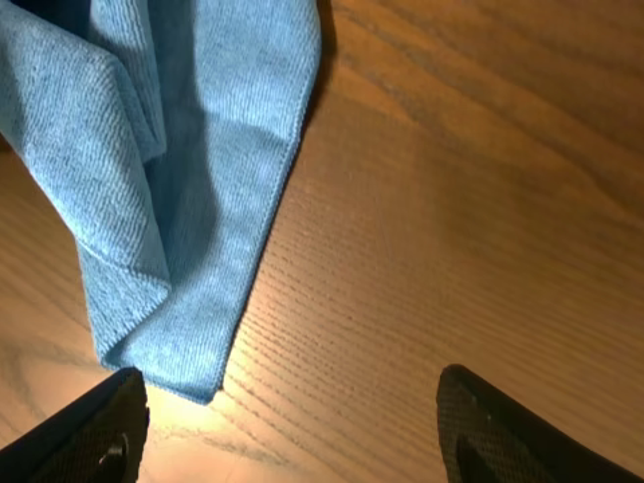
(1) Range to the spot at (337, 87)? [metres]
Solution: 0.202 m
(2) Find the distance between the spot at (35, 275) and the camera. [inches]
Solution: 9.5 in
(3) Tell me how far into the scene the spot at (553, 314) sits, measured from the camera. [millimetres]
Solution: 198 mm
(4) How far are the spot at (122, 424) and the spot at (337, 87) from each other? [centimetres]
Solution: 16.8 cm
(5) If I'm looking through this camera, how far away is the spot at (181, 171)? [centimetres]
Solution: 21.4 cm
